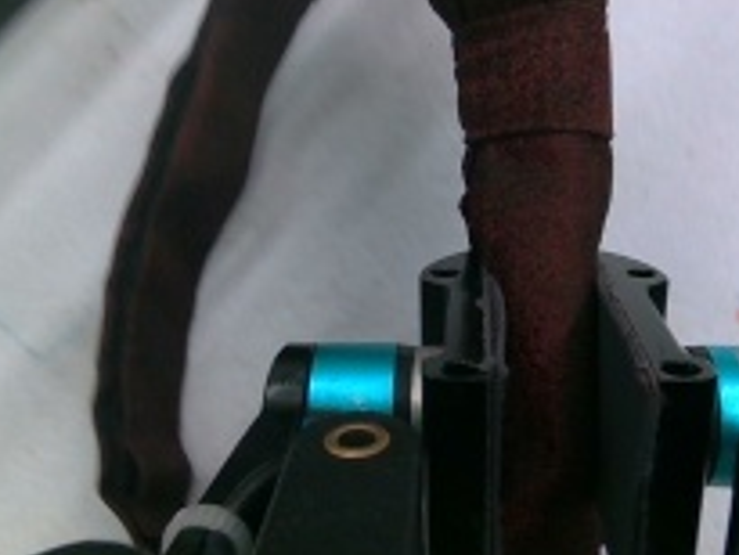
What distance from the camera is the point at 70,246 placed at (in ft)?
0.526

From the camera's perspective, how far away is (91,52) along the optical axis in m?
0.167

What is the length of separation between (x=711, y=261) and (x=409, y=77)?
2.75 inches

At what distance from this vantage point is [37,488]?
0.500ft

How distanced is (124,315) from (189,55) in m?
0.054

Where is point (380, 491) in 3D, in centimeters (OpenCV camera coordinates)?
(0.1, 1.7, 6.3)

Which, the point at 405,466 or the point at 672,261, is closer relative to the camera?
the point at 405,466

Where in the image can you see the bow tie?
(535,210)

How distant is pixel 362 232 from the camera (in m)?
0.154

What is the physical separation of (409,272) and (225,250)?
3.6 centimetres

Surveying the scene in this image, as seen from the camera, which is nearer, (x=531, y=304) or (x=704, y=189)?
(x=531, y=304)

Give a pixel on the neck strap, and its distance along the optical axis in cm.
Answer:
(174,264), 15.7 cm

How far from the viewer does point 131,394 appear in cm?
15.3

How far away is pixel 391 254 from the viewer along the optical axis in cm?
15.2

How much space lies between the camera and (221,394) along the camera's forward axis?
151 millimetres

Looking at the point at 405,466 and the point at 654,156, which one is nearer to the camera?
the point at 405,466

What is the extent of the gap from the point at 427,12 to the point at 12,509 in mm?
124

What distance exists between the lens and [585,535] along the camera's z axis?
9.2 centimetres

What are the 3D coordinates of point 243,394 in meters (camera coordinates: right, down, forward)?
(-0.023, 0.022, 0.151)
